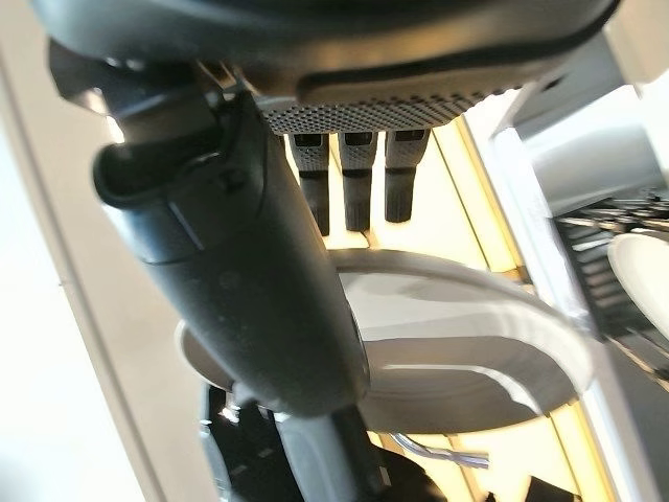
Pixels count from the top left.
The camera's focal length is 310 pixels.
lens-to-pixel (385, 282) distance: 12.6 centimetres
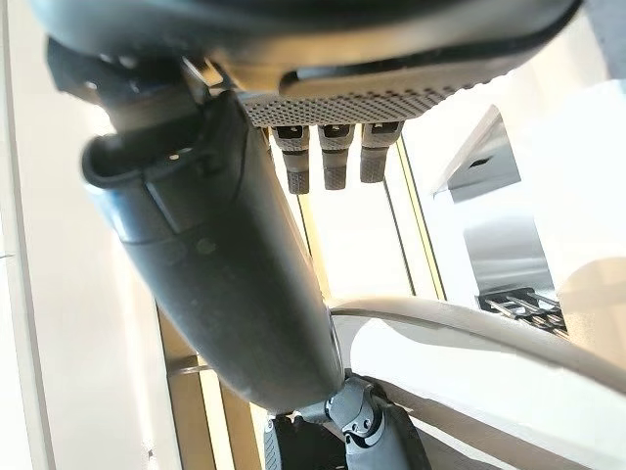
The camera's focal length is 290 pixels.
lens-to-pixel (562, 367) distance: 10.2 centimetres
